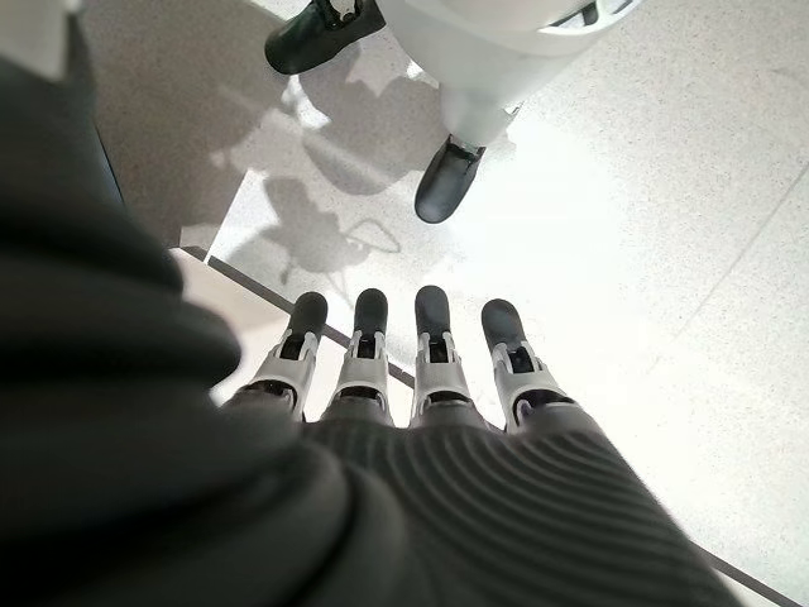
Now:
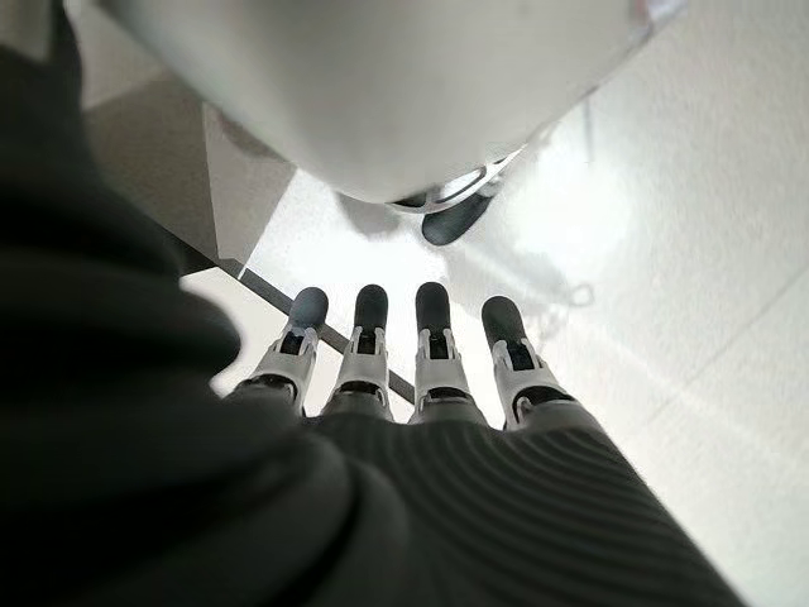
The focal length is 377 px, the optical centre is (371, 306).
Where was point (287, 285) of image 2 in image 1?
[258, 271]
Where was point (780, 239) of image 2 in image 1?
[748, 185]
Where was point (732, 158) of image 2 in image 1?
[696, 110]
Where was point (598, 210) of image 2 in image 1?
[576, 168]
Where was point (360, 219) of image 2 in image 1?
[337, 193]
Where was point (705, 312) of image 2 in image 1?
[686, 263]
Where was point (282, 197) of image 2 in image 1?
[250, 176]
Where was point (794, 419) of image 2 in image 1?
[780, 363]
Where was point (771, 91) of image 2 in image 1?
[725, 44]
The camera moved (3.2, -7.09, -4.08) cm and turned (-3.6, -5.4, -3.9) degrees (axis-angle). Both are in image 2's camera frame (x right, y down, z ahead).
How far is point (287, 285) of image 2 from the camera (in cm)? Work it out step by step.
In image 1: (258, 271)
Lens distortion: small
Without the rotation = (258, 271) rotated by (3.6, 5.4, 3.9) degrees = (298, 242)
Disparity in y = 242 - 285 = -43 px
Pixels from centre = 242 - 306 = -64 px
Depth = (focal length * move down - pixels from centre * move ahead) / disparity = (377 * (-7.09) - (-64) * (-4.08)) / (-43) = (-2672.93 - 261.12) / (-43) = -2934.05 / (-43) = 68.2 cm
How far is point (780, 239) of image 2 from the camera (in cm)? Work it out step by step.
In image 1: (748, 185)
Lens distortion: too large to triangulate
Depth by eye ≈ 49.6 cm
